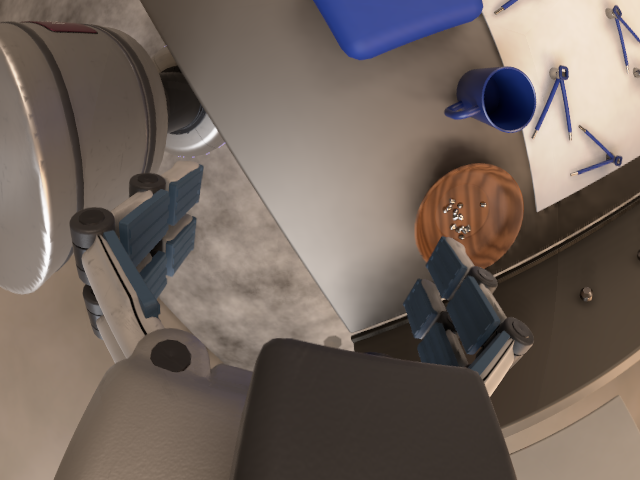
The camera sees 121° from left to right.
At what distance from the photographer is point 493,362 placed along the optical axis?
7.4cm

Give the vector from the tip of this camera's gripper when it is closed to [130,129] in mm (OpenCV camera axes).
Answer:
(-231, -137, 158)

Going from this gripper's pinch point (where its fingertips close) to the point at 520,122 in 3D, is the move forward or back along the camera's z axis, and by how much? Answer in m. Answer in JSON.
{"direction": "forward", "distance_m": 0.177}

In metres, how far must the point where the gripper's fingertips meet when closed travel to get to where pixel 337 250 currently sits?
0.38

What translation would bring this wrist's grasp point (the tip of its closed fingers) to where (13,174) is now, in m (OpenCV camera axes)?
(-0.283, -0.062, 0.025)

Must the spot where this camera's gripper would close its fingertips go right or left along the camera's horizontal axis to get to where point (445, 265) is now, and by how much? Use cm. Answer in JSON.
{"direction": "right", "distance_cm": 6.2}

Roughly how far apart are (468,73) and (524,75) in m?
0.09

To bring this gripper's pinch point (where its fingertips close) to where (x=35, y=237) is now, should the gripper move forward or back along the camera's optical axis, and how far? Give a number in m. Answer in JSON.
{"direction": "forward", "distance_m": 0.058}

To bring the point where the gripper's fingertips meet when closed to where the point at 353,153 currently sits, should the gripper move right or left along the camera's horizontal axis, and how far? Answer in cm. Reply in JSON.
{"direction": "right", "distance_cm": 5.3}

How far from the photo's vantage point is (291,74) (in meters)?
0.39

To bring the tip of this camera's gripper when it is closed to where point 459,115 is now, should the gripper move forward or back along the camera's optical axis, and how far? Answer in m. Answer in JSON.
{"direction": "forward", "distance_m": 0.185}

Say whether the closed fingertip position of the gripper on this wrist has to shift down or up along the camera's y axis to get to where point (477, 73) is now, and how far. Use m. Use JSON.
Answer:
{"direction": "up", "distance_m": 0.224}

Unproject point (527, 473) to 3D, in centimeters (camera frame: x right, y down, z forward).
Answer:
(45.5, 51.2, 41.3)

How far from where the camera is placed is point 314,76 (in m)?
0.39

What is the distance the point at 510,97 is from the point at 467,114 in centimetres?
11.1

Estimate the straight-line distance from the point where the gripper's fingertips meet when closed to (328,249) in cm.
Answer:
38.0

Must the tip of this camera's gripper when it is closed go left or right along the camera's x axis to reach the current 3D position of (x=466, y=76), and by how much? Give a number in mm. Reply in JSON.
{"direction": "right", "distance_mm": 212}

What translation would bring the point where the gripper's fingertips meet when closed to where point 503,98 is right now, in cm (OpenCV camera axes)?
(28.3, -21.7, 22.1)

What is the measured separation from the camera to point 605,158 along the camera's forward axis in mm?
405

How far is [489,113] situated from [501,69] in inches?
4.61
